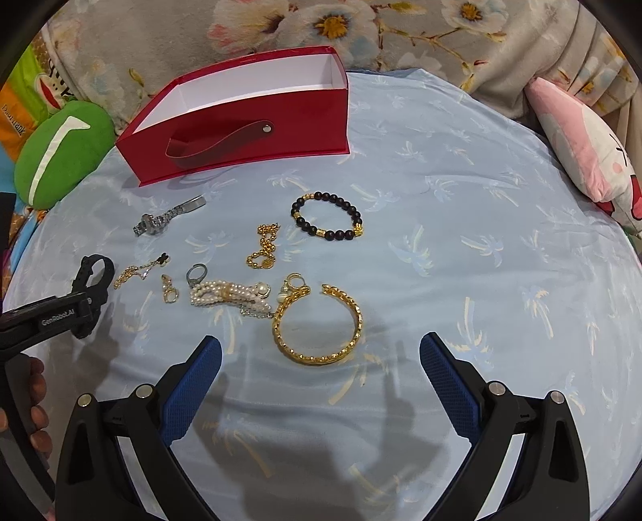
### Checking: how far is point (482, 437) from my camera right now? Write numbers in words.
forty-five millimetres

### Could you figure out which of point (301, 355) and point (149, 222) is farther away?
point (149, 222)

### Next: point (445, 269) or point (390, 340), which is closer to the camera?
point (390, 340)

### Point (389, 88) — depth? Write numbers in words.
three hundred eighty-nine millimetres

